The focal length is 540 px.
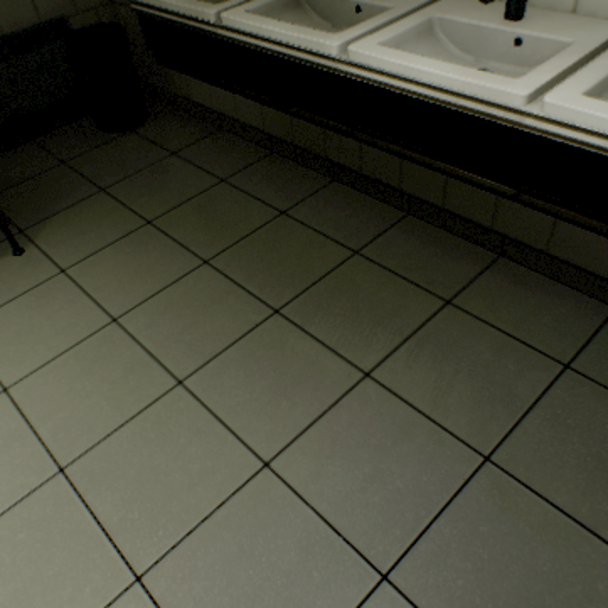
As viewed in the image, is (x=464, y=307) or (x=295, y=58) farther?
(x=464, y=307)

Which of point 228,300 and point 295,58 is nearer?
point 295,58

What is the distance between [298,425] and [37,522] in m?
0.89

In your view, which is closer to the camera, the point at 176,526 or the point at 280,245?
the point at 176,526

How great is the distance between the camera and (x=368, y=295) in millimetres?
2291

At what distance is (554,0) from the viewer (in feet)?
5.60

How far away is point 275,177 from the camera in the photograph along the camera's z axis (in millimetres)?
3022

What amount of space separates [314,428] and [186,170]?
1.93 m

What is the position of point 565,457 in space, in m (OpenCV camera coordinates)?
(0.82, 0.48, 1.70)

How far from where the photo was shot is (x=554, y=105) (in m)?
1.29

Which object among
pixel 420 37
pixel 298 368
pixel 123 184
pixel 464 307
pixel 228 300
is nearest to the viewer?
pixel 420 37

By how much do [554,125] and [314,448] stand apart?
118 cm

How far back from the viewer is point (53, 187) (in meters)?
3.17

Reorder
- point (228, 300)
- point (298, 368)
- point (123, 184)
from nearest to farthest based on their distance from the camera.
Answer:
point (298, 368) → point (228, 300) → point (123, 184)

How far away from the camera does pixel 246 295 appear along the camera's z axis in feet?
7.73

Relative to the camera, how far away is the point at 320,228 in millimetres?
2655

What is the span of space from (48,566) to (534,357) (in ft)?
5.78

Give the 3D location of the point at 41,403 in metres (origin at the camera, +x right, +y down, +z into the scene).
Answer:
(-1.01, 0.38, 2.03)

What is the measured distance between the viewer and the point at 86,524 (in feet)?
5.49

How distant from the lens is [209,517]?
166cm

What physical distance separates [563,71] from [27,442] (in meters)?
2.05

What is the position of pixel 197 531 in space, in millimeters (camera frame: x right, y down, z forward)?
(-326, 697, 1627)

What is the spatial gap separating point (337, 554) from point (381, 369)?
0.69 meters
